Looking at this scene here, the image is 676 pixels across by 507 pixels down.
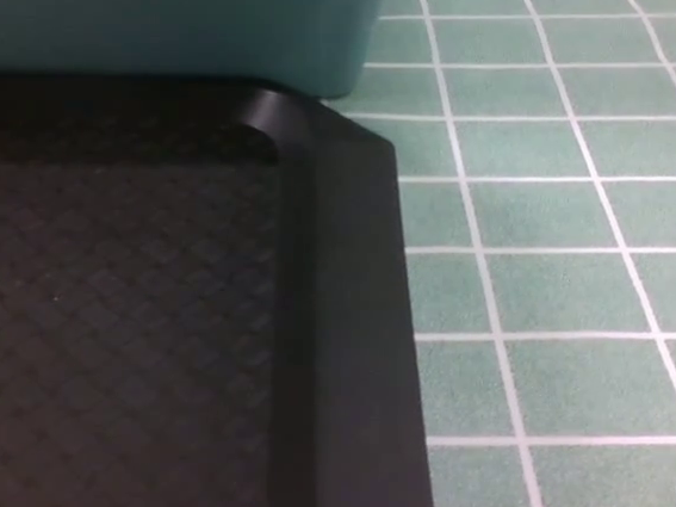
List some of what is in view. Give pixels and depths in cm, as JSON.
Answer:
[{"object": "table", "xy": [601, 378], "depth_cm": 30.4}]

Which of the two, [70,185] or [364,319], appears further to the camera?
[70,185]

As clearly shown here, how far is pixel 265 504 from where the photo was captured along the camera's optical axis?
26.7 centimetres

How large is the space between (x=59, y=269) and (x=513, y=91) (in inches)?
7.39

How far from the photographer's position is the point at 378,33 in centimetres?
44.6

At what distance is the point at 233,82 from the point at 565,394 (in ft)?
0.55

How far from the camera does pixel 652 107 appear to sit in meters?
0.41

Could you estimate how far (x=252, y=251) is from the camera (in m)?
0.34

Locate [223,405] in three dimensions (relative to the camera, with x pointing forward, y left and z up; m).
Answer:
(0.290, 0.030, -0.040)

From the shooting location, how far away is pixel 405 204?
361mm

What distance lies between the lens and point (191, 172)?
36.6 cm

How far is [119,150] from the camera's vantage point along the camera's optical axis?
374 millimetres

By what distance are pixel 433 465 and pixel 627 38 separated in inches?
9.51

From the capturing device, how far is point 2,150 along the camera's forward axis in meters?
0.37

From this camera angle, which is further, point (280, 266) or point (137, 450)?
point (280, 266)

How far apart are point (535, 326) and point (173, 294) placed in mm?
107

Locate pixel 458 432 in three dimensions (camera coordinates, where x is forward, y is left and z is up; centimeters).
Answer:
(28.9, -3.2, -4.8)

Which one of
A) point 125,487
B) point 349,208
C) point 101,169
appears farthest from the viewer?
point 101,169
